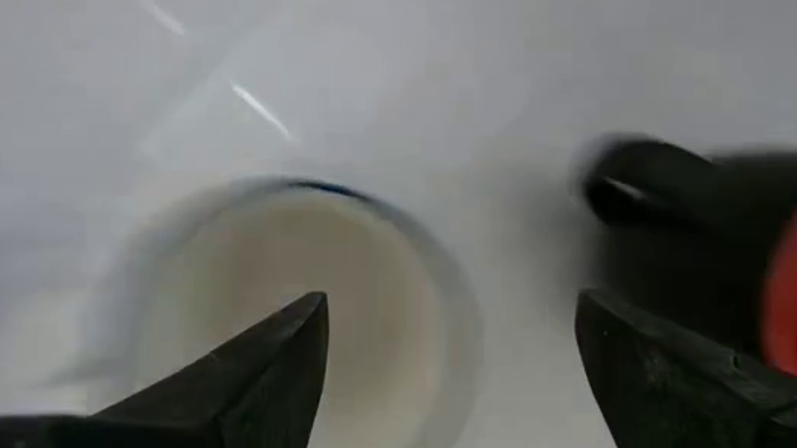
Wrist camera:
fingertips to the white mug at (357, 325): Left by 3.2 centimeters, down by 6.0 centimeters, forward by 9.7 centimeters.
the black handle at (661, 181) sideways correction: Right by 7.0 centimeters.
the black handle at (661, 181) camera range: 15.4 centimeters.
